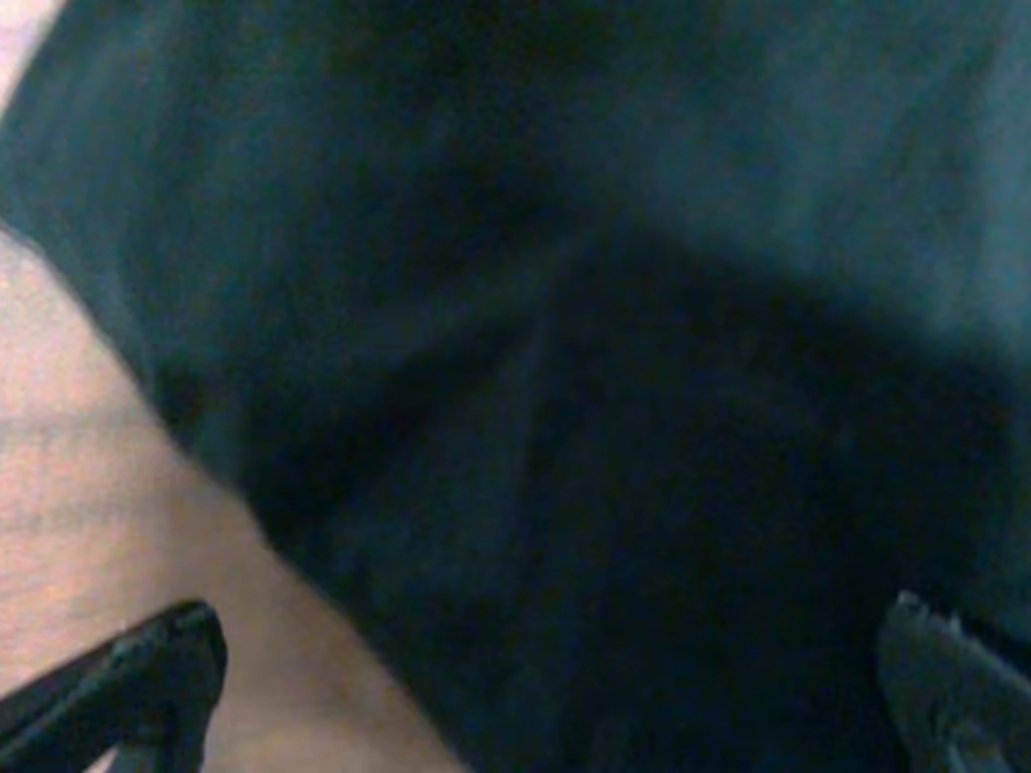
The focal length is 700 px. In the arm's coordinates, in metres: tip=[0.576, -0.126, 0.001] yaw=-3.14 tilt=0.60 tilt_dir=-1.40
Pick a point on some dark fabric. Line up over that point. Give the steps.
Dark fabric: at (673, 318)
Going straight down, the gripper lands at: (552, 626)
Gap right in the picture: about 0.018 m
Gap up in the picture: about 0.046 m
Picture right, in the arm's axes = (cos(yaw), sin(yaw)) = (cos(-3.14), sin(-3.14)) = (-1.000, -0.002)
Picture up, in the arm's axes = (-sin(yaw), cos(yaw)) = (0.002, -1.000)
Move = gap right * picture right + gap up * picture up = 0.018 * (-1.000, -0.002) + 0.046 * (0.002, -1.000) = (-0.018, -0.046) m
Target = tip + move = (0.576, -0.126) + (-0.018, -0.046) = (0.558, -0.172) m
Distance to move = sqrt((-0.018)^2 + (-0.046)^2) = 0.049 m
Already lined up (within 0.02 m)? 0.049 >= 0.02, so no
